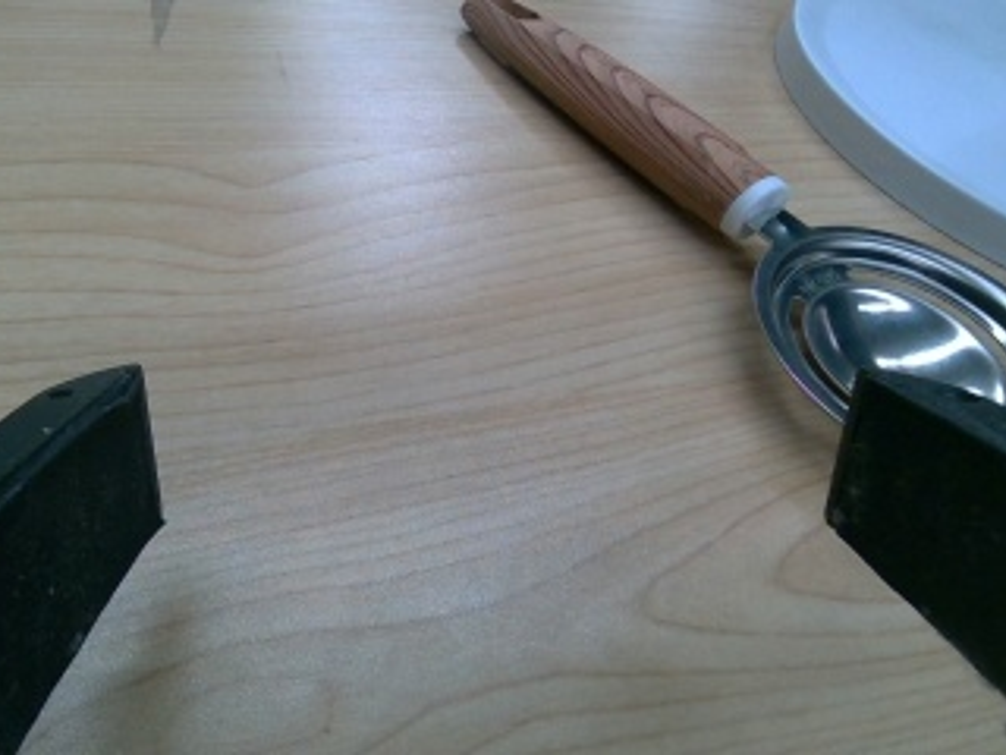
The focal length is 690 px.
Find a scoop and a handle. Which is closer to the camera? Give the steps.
Scoop: pixel (872, 303), depth ≈ 15.6 cm
Handle: pixel (658, 136), depth ≈ 17.6 cm
Comparison: 15.6 < 17.6
Closer to the camera: scoop
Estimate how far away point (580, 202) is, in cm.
18.1
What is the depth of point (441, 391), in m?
0.138
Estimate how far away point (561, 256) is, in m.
0.167
